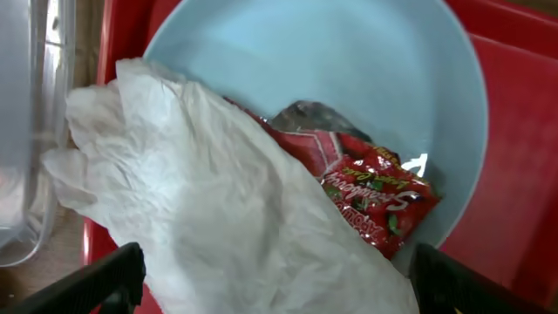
What's the distance to the crumpled white napkin at (201, 201) from the camera position? Answer in centimeters.
12.8 centimetres.
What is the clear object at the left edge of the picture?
It is a clear plastic container.
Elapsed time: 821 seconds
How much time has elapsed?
821 seconds
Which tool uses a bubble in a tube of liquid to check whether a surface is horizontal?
A spirit level
Check: the red-printed wrapper at (375, 196) nearer than 22 centimetres to camera?
Yes.
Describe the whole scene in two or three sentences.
A pale blue plate sits on a red surface that looks like a tray, with a crumpled white napkin and a shiny red wrapper on it. A clear plastic container is at the left side, and dark gripper tips show at the bottom corners.
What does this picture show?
It shows a used napkin and a food wrapper on a round plate, seen from above between two dark gripper tips.
The pale blue plate at (349, 70) — depth? Answer in centimeters.
15.5 centimetres.
Determine whether the surface at (481, 104) or the surface at (491, 147) is closer to the camera.
The surface at (481, 104).
